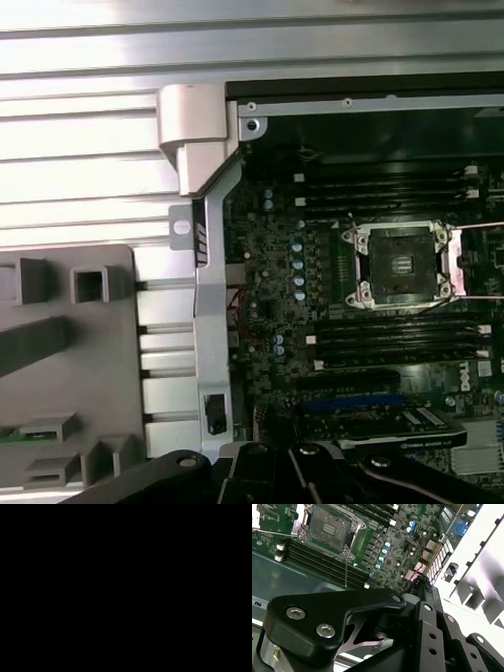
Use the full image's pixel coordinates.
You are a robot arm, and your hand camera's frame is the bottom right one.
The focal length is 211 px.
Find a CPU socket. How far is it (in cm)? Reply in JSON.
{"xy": [328, 526], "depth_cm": 32.2}
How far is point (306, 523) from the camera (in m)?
0.317
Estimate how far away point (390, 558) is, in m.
0.348
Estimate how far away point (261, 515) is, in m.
0.320
